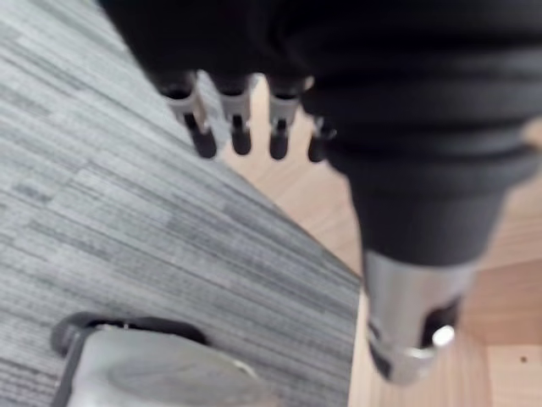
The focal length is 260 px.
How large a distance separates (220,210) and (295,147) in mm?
209

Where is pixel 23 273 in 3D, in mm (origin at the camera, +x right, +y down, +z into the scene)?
(-335, 85, 336)

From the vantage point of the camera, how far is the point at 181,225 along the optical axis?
0.458 m

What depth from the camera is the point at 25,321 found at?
1.047 feet

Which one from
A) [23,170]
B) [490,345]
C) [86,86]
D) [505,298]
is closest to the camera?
[23,170]

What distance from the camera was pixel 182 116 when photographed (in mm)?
122

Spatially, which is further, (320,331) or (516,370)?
(516,370)

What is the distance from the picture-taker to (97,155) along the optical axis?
438mm

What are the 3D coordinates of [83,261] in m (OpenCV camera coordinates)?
(-0.281, 0.076, 0.372)

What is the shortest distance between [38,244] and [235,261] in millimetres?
282

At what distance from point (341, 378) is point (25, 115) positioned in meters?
0.707

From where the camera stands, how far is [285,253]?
0.535 meters

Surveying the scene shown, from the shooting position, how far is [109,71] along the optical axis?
1.679ft

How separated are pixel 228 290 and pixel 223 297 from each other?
14mm

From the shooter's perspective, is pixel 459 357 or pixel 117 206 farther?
pixel 459 357

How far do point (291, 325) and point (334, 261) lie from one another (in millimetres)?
178

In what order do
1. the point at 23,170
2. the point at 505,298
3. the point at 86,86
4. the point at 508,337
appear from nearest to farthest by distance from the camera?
the point at 23,170, the point at 505,298, the point at 86,86, the point at 508,337

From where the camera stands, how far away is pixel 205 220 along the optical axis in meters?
0.481

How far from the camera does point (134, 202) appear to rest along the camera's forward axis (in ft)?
1.431

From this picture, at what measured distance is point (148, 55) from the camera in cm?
6.7

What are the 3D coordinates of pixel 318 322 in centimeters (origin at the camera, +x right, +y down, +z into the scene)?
(8.0, 22.5, 51.1)

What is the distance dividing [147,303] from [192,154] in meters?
0.288

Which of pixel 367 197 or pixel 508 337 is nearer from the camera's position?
pixel 367 197
